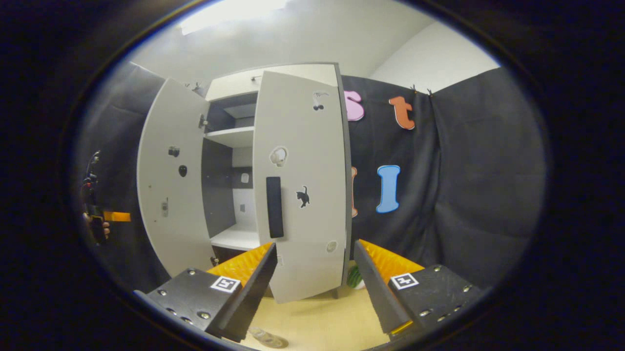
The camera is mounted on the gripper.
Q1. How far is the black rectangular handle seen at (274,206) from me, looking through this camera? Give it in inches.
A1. 13.9 inches

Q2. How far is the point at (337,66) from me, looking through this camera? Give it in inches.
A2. 18.2 inches

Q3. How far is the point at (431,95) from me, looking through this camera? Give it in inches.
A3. 32.6 inches

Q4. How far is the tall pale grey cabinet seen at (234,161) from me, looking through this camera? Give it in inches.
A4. 27.8 inches

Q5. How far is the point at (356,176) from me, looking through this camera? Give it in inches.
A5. 32.8 inches

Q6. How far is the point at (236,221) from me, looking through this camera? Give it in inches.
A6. 28.2 inches

